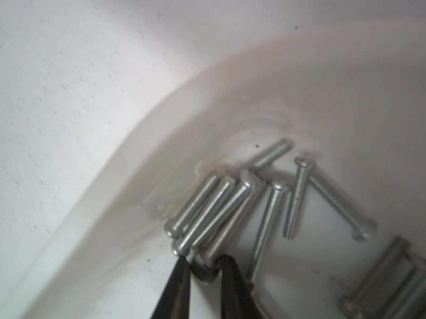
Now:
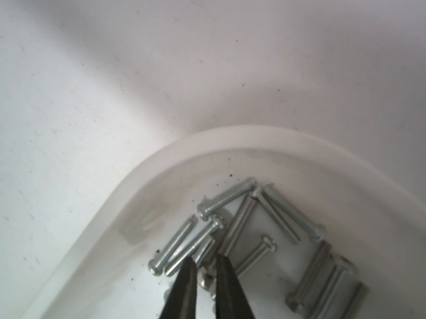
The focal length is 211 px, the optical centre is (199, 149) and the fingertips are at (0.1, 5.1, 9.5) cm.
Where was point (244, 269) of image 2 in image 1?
[283, 261]
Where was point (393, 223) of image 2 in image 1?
out of view
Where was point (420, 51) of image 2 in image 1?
out of view
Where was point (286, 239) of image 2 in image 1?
[343, 228]
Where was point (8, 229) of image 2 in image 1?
[18, 194]
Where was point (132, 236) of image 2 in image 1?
[152, 209]
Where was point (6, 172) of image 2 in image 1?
[15, 132]
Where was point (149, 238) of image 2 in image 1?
[173, 213]
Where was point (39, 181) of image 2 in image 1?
[49, 144]
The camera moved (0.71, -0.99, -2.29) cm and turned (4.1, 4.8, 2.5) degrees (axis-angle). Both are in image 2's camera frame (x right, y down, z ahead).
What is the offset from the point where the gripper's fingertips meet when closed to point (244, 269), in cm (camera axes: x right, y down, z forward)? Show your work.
Same point in image 1: (283, 261)
Lens distortion: small
Corrected for the turn = (283, 261) rotated by (-4.1, -4.8, -2.5) degrees = (271, 274)
Disparity in x = 271 − 244 = 27 px
Pixels from centre = 271 − 199 = 72 px
Depth = (focal length × move right − pixels from centre × move ahead) ÷ disparity = (211 × 0.71 − 72 × (-2.29)) ÷ 27 = (149.81 − (-164.88)) ÷ 27 = 314.69 ÷ 27 = 11.7 cm
Right of the camera ≈ 2.5 cm
Down from the camera ≈ 6.2 cm
Offset = (right, down, depth) − fingertips = (2.5, 6.2, 11.7) − (0.1, 5.1, 9.5) = (2.4, 1.1, 2.2) cm
Between the fingers? no
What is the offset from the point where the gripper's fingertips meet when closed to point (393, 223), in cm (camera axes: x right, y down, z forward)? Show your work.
Same point in image 1: out of view, so can't triangulate
Estimated depth ≈ 10.3 cm
Right of the camera ≈ 9.5 cm
Down from the camera ≈ 3.4 cm
Offset = (right, down, depth) − fingertips = (9.5, 3.4, 10.3) − (0.1, 5.1, 9.5) = (9.4, -1.7, 0.8) cm
Between the fingers? no
